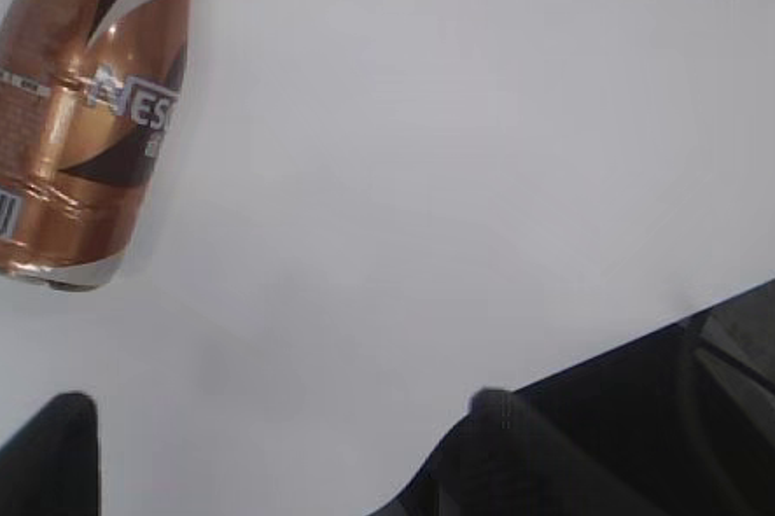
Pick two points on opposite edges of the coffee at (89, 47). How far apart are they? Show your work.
Actual size ≈ 5.5 cm
Opposite edges: (3, 20), (183, 78)
Size in the image = sqrt((183 - 3)^2 + (78 - 20)^2) = 189 px
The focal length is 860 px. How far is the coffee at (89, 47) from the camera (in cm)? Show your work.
Depth = focal length * actual size / size in the image = 860 * 5.5 / 189 = 25.0 cm
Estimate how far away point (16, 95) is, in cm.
24.9
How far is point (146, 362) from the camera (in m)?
0.320
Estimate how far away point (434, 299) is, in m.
0.330
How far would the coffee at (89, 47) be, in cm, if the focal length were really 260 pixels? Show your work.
Depth = focal length * actual size / size in the image = 260 * 5.5 / 189 = 7.6 cm
